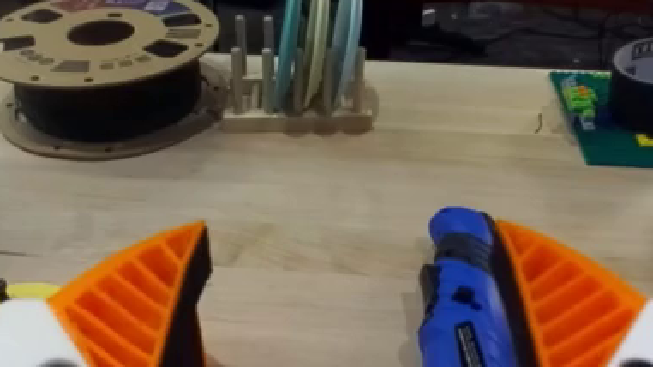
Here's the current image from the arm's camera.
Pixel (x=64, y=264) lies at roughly 40.9 cm from the camera.
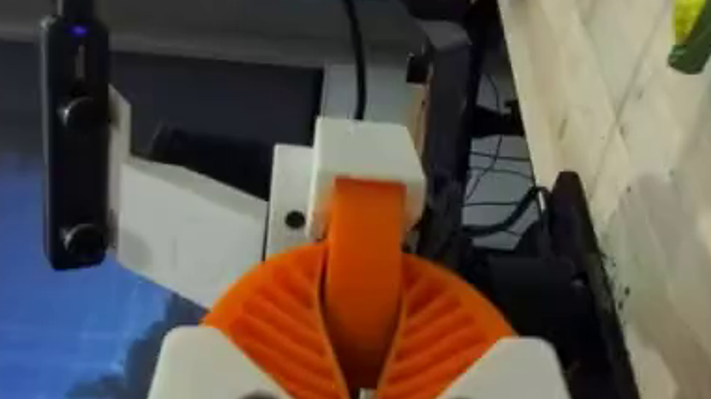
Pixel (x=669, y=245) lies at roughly 34.6 cm from the camera.
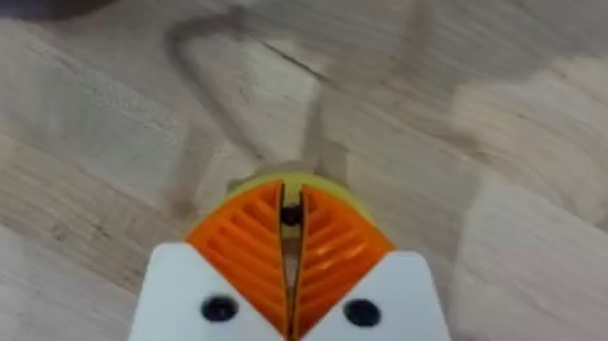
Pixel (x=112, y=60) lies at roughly 21.8 cm from the camera.
